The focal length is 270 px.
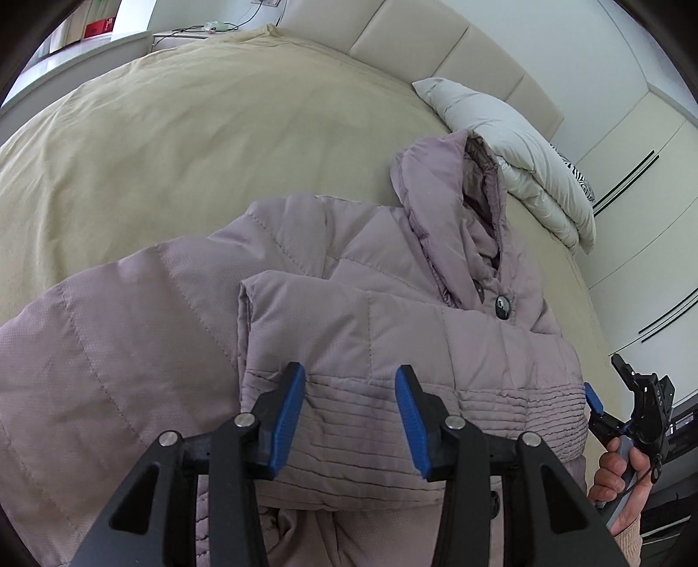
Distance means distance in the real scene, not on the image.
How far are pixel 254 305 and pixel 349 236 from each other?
0.333 feet

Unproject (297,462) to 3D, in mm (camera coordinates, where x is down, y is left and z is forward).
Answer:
(68, 22, 98)

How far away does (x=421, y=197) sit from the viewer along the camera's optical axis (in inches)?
9.47

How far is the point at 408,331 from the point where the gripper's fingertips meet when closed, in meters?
0.047

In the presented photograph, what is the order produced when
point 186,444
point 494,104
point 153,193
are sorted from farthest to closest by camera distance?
point 494,104 > point 153,193 > point 186,444

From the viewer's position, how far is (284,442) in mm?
73

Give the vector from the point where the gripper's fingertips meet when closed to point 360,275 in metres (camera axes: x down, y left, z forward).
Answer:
(-0.053, -0.008, 0.052)

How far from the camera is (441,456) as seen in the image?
0.065m

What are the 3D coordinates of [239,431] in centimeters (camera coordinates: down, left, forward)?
(3.8, 3.3, 6.8)

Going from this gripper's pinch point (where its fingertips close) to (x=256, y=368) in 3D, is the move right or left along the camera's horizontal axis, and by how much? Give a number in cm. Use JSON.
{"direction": "left", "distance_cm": 4.1}

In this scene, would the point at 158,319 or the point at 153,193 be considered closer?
the point at 158,319

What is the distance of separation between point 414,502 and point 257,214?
0.653 feet

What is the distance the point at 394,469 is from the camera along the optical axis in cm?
11.2

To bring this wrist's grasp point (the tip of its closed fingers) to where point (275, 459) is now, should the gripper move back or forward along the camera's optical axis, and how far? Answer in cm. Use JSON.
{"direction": "back", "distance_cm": 6.7}

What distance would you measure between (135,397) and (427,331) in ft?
0.540

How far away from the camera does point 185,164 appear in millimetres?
179

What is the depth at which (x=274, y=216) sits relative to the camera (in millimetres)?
171

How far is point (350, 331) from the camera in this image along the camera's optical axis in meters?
0.136

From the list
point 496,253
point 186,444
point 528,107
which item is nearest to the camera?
point 186,444

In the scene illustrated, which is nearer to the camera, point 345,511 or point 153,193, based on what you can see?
point 345,511

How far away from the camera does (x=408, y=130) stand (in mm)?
530

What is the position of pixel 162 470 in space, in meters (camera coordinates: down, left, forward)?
(0.045, 0.050, 0.048)

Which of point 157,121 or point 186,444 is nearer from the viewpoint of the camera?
point 186,444

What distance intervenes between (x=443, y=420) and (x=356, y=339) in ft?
0.220

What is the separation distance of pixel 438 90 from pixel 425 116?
299 millimetres

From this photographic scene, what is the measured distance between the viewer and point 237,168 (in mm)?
207

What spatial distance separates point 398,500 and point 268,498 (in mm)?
64
